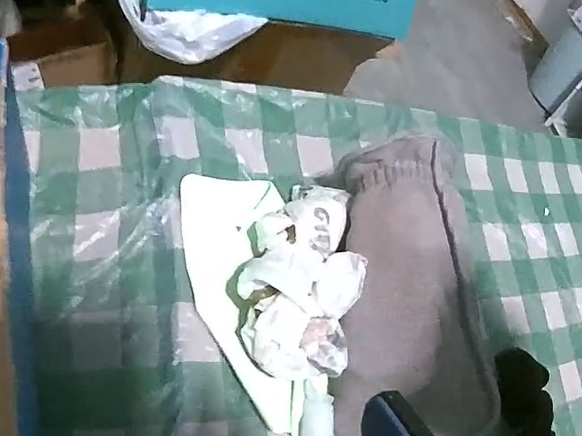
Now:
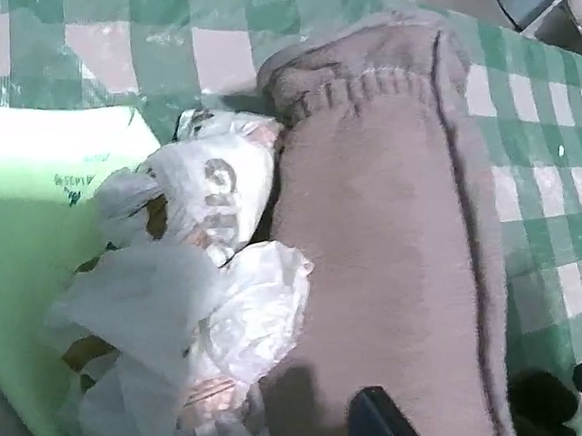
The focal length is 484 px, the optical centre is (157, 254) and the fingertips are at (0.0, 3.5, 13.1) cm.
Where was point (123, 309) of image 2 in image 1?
[280, 273]
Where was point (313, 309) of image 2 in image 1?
[367, 284]
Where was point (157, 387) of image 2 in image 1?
[296, 313]
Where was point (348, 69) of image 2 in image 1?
[385, 163]
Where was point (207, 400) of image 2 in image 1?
[315, 328]
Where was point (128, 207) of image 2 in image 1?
[275, 230]
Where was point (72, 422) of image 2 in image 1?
[248, 335]
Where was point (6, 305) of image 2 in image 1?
[207, 279]
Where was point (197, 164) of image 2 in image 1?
[310, 209]
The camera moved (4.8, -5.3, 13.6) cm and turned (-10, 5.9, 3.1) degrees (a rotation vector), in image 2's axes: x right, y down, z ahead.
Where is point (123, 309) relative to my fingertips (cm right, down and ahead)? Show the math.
Same point in image 1: (280, 273)
Lens distortion: small
With the camera's turn undone = (280, 273) rotated by (10, -5.9, -3.1) degrees = (227, 183)
Shift in y = 183 - 309 = -126 px
Pixels from centre = 183 - 254 = -71 px
Depth = (focal length * move down - pixels from centre * move ahead) / shift = (484 * (-5.3) - (-71) * 13.6) / (-126) = (-2565.2 - (-965.6)) / (-126) = -1599.6 / (-126) = 12.7 cm
Right of the camera = (x - centre x) * depth / focal length = (123 - 157) * 12.7 / 484 = -0.9 cm
Down from the camera = (y - centre y) * depth / focal length = (309 - 254) * 12.7 / 484 = 1.4 cm
From the fingertips = (right, down, depth) - fingertips = (-0.9, 1.4, 12.7) - (0.0, 3.5, 13.1) = (-0.9, -2.1, -0.4) cm
Would the fingertips close on that exact spot? no
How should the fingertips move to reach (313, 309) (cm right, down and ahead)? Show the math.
Same point in image 1: (367, 284)
Lens distortion: large, but it mostly cancels out here
With the camera's turn undone = (367, 284) rotated by (10, -5.9, -3.1) degrees = (310, 190)
Shift in y = 190 - 309 = -119 px
Pixels from centre = 190 - 254 = -64 px
Depth = (focal length * move down - pixels from centre * move ahead) / shift = (484 * (-5.3) - (-64) * 13.6) / (-119) = (-2565.2 - (-870.4)) / (-119) = -1694.8 / (-119) = 14.2 cm
Right of the camera ~ 4.8 cm
Down from the camera ~ 1.7 cm
From the fingertips = (right, down, depth) - fingertips = (4.8, 1.7, 14.2) - (0.0, 3.5, 13.1) = (4.8, -1.8, 1.1) cm
Would the fingertips close on that exact spot? no
